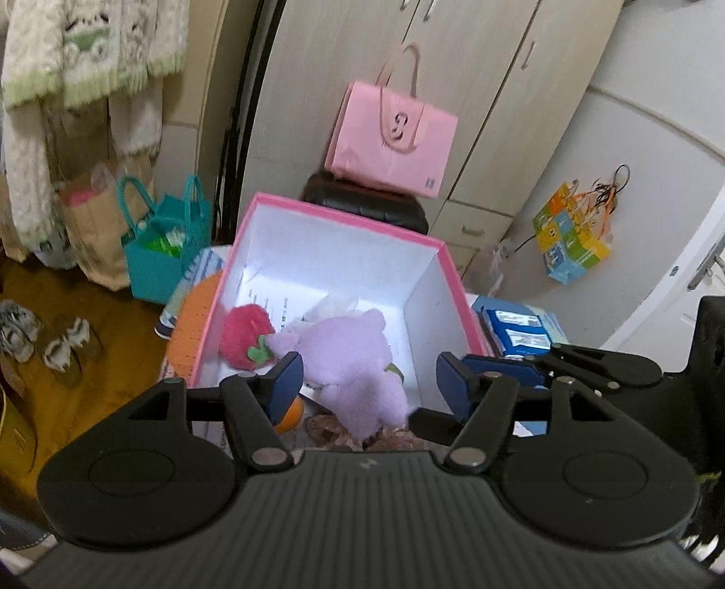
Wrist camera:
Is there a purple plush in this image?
yes
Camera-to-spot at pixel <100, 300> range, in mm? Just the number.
935
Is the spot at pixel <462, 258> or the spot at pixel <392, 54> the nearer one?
spot at pixel <392, 54>
